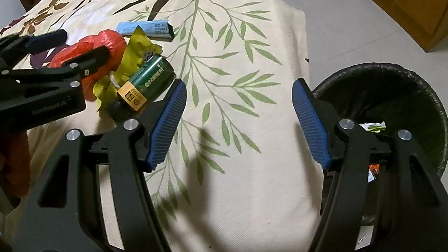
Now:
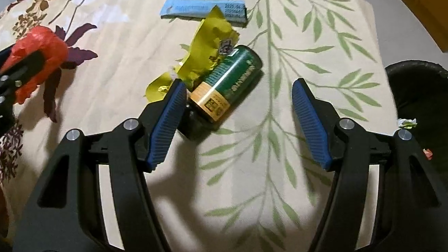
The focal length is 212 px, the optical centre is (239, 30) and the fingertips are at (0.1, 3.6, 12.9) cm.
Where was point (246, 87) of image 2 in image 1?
[160, 86]
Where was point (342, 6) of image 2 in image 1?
[258, 17]
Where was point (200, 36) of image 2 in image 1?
[129, 49]
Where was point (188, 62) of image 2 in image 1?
[121, 68]
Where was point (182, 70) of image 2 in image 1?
[117, 74]
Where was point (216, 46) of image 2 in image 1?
[141, 56]
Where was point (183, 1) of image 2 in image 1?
[130, 23]
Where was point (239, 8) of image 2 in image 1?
[164, 26]
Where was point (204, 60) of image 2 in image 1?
[133, 66]
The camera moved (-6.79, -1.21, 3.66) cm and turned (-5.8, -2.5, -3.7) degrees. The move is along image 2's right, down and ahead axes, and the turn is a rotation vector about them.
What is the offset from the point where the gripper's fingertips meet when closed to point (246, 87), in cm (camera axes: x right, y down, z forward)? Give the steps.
Same point in image 1: (160, 86)
Lens distortion: too large to triangulate
Depth ≈ 14.3 cm
Right of the camera ≈ 0.5 cm
Down from the camera ≈ 4.0 cm
From the fingertips = (right, down, depth) - fingertips = (0.5, 4.0, 14.3) - (0.1, 3.6, 12.9) = (0.4, 0.4, 1.4) cm
Would the fingertips close on that exact spot? maybe
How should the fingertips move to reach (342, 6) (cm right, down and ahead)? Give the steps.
Same point in image 1: (258, 17)
Lens distortion: too large to triangulate
Depth ≈ 18.7 cm
Right of the camera ≈ 10.0 cm
Down from the camera ≈ -2.3 cm
From the fingertips = (right, down, depth) - fingertips = (10.0, -2.3, 18.7) - (0.1, 3.6, 12.9) = (9.9, -5.9, 5.8) cm
Would the fingertips close on that exact spot? no
